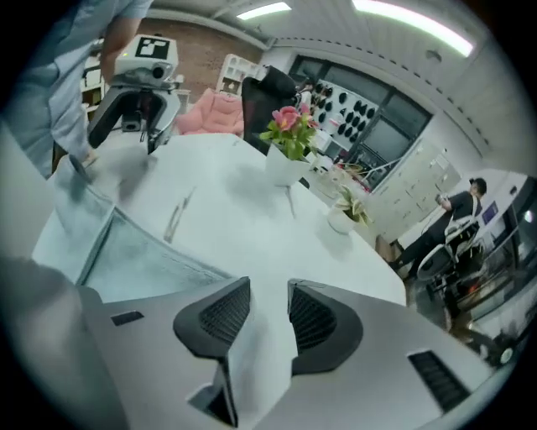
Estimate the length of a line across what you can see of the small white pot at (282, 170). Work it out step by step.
Real size: about 7.6 cm
Edges: (266, 161), (300, 178)
Size in the image = sqrt((300 - 266)^2 + (178 - 161)^2) = 38 px
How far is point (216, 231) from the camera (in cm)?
14.8
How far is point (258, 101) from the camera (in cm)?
65.0
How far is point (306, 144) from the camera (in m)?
0.193
